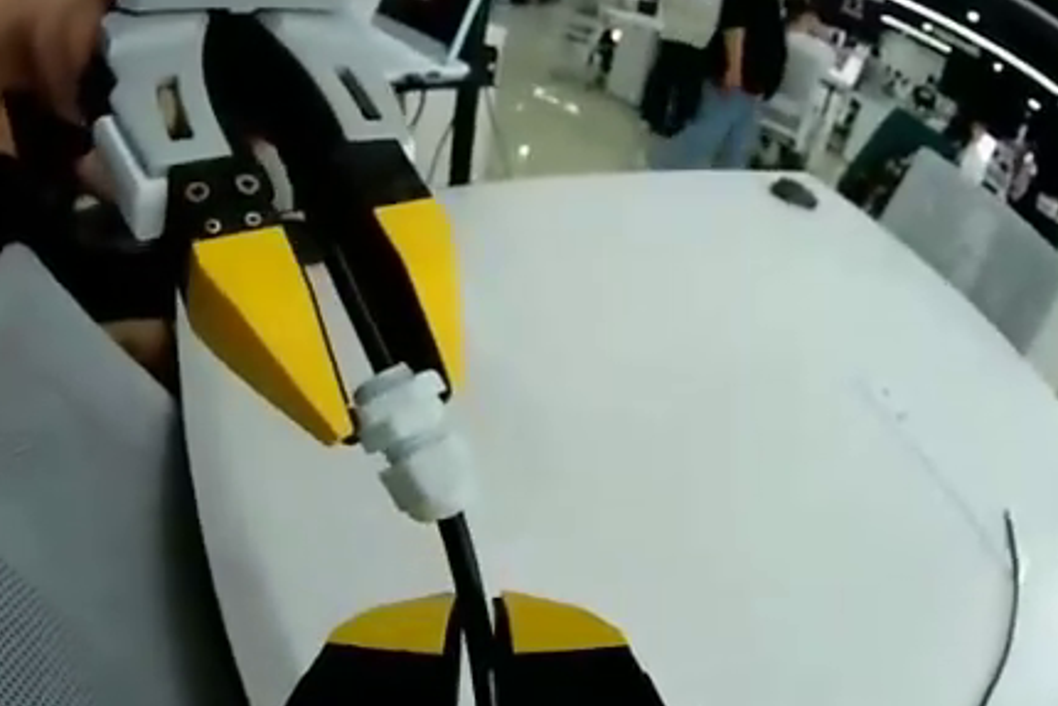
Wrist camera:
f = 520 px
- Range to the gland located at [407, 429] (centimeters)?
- around 10.3 cm
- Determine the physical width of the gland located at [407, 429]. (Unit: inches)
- around 0.7 in
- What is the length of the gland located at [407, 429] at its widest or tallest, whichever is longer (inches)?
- around 1.3 in
